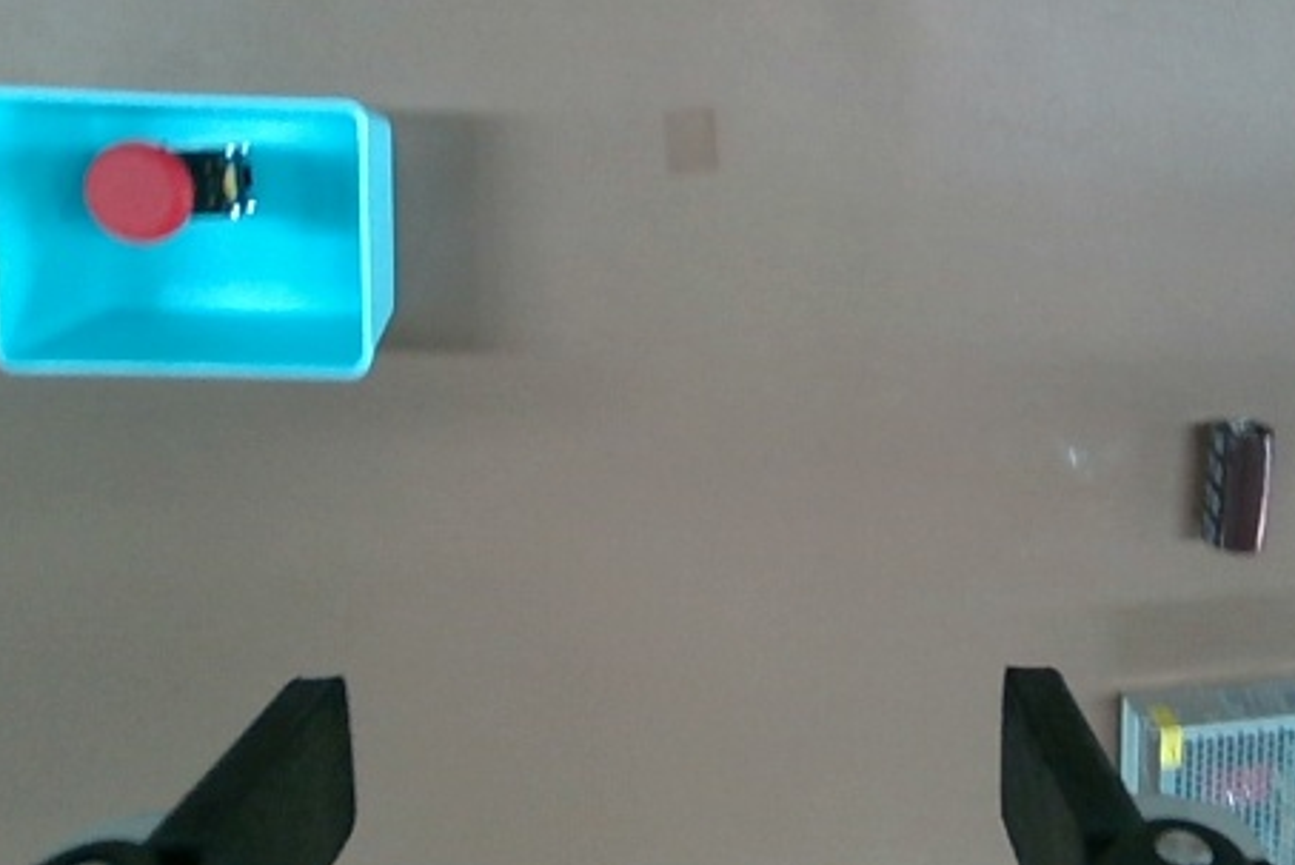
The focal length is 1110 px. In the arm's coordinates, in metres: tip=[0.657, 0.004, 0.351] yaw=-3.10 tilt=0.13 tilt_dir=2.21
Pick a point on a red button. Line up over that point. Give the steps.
Red button: at (138, 184)
Going straight down, the gripper lands at: (673, 264)
Offset right in the image: about -0.199 m
Offset up in the image: about 0.053 m
Image right, in the arm's axes = (cos(yaw), sin(yaw)) = (cos(-3.10), sin(-3.10)) = (-0.999, -0.042)
Image up, in the arm's axes = (-sin(yaw), cos(yaw)) = (0.042, -0.999)
Move = offset right * image right + offset up * image up = -0.199 * (-0.999, -0.042) + 0.053 * (0.042, -0.999) = (0.201, -0.045) m
Target = tip + move = (0.657, 0.004) + (0.201, -0.045) = (0.858, -0.041) m
Distance to move = sqrt(0.201^2 + (-0.045)^2) = 0.206 m
Lined up before moving (within 0.02 m)? 0.206 >= 0.02, so no
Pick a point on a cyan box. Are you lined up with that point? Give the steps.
Cyan box: at (283, 289)
Going straight down, the gripper lands at: (673, 264)
Offset right in the image: about -0.177 m
Offset up in the image: about -0.005 m
Image right, in the arm's axes = (cos(yaw), sin(yaw)) = (cos(-3.10), sin(-3.10)) = (-0.999, -0.042)
Image up, in the arm's axes = (-sin(yaw), cos(yaw)) = (0.042, -0.999)
Move = offset right * image right + offset up * image up = -0.177 * (-0.999, -0.042) + (-0.005) * (0.042, -0.999) = (0.177, 0.012) m
Target = tip + move = (0.657, 0.004) + (0.177, 0.012) = (0.834, 0.016) m
Distance to move = sqrt(0.177^2 + 0.012^2) = 0.177 m
Lined up (within 0.02 m)? 0.177 >= 0.02, so no
